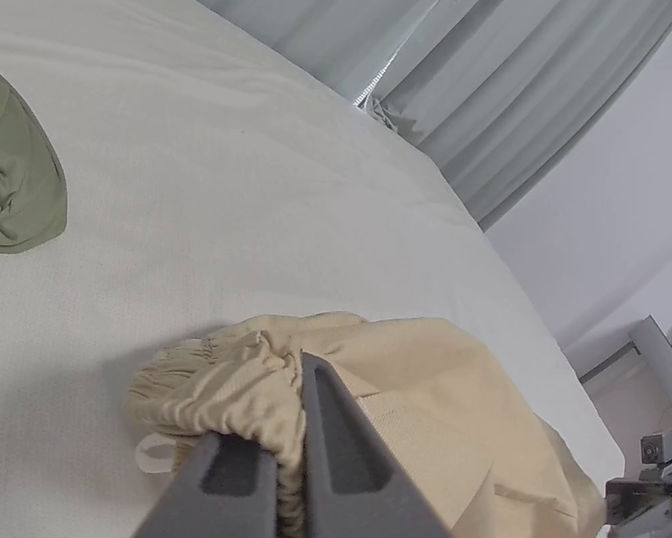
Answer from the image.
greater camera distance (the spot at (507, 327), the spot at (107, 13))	spot at (507, 327)
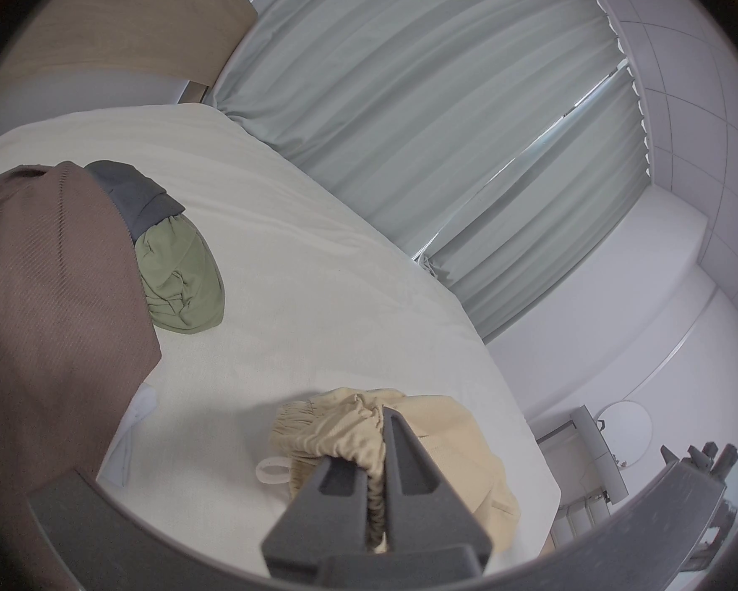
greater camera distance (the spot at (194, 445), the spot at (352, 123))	spot at (352, 123)
